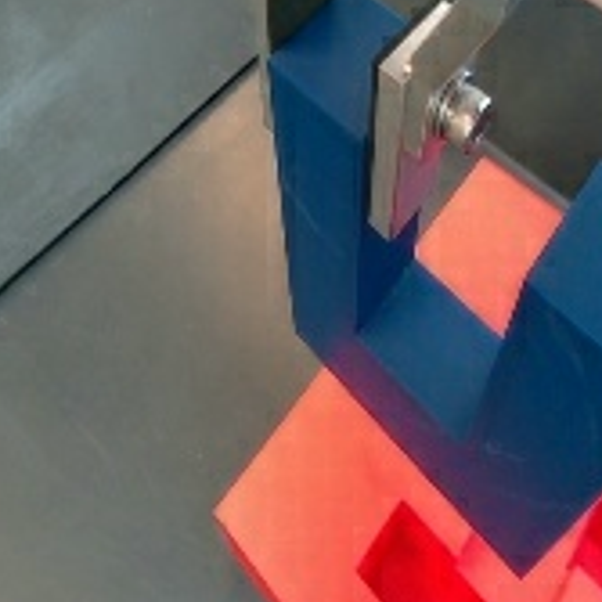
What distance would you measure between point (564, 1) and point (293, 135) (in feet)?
0.99

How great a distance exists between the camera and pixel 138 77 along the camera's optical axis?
43.4 cm

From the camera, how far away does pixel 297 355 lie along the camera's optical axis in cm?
36.4

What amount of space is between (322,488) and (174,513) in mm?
101

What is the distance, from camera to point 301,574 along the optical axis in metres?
0.26

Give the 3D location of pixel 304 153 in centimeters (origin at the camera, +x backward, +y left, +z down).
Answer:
(-14.2, -0.1, -2.8)

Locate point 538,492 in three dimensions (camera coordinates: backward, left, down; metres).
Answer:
(-0.141, -0.060, 0.036)

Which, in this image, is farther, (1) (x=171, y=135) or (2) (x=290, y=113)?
(1) (x=171, y=135)

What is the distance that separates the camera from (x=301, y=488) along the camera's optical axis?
0.899ft

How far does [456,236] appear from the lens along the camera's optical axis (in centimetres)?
33.0

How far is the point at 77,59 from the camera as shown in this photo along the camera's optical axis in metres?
0.41

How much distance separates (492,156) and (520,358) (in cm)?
33.8

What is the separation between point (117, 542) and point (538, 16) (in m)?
0.37

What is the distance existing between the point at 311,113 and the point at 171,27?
0.36 m

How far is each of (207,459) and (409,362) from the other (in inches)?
7.75

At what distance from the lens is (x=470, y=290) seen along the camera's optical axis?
0.31 metres

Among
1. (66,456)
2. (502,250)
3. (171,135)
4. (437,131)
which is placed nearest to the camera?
(437,131)

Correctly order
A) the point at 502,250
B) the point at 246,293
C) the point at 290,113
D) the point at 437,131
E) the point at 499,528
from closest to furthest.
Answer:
the point at 437,131 < the point at 290,113 < the point at 499,528 < the point at 502,250 < the point at 246,293

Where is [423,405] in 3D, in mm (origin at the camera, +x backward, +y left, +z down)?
(-169, -37, 23)

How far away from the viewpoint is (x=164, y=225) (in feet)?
1.36

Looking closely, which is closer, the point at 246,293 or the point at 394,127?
the point at 394,127

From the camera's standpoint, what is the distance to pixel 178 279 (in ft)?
1.29

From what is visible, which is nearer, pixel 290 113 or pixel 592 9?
pixel 290 113
